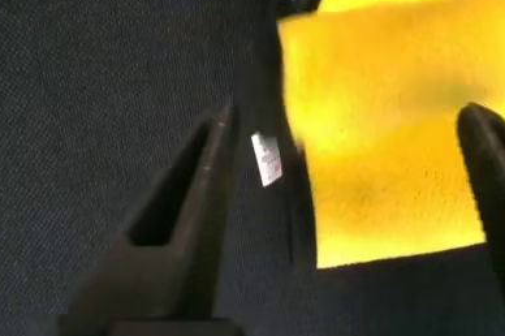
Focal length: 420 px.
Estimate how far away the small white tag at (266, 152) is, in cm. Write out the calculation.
True size ≈ 2.1 cm
Edge pixels: (262, 136), (274, 181)
Apparent size = √((274 − 262)² + (181 − 136)²) = 47 px
Distance = focal length × true size / apparent size = 420 × 2.1 / 47 = 18.8 cm
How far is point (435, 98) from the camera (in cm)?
16.2
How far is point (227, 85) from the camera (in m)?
0.177
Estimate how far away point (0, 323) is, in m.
0.193
